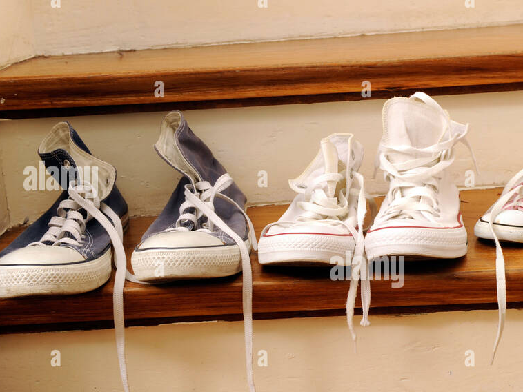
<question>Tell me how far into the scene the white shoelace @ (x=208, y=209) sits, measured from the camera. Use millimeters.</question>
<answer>869 mm</answer>
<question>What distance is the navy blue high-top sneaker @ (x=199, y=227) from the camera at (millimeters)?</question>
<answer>885 mm</answer>
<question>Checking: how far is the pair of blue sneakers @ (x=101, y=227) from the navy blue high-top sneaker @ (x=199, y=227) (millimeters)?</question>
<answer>95 mm</answer>
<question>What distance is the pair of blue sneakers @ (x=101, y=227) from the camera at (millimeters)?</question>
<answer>895 mm</answer>
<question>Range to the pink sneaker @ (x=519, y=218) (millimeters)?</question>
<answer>871 mm</answer>
